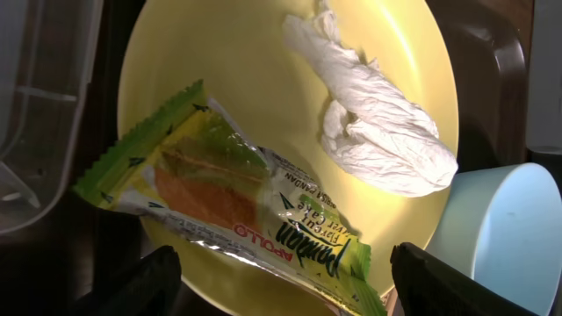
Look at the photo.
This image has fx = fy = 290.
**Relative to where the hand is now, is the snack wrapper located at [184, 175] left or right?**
I'm going with left.

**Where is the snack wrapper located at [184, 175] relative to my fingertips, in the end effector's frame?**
Go 3.4 cm left, 2.3 cm up and 1.7 cm forward.

